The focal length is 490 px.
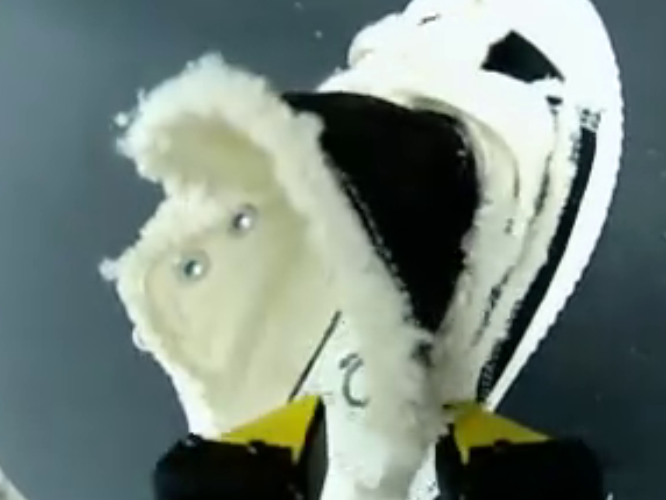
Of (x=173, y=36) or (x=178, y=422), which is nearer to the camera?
(x=178, y=422)

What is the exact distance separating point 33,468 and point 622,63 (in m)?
0.421

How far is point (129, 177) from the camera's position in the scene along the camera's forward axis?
26.1cm

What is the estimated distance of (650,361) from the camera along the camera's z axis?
6.02 inches

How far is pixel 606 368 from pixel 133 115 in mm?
277

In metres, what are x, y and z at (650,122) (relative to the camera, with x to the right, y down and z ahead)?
(0.128, -0.050, 0.162)

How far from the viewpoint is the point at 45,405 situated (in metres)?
0.272

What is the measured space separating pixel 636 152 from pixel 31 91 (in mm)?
413

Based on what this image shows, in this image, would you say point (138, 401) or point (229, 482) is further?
point (138, 401)

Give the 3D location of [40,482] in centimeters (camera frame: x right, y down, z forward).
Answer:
(-20.6, 16.5, 26.9)

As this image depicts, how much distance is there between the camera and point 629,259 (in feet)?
0.528

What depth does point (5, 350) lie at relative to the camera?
0.973 ft

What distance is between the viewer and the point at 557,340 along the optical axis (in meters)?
0.168

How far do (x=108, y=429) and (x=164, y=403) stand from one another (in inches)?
2.01

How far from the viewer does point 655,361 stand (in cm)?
15.2

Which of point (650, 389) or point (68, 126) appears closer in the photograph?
point (650, 389)

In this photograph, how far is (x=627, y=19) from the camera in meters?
0.168
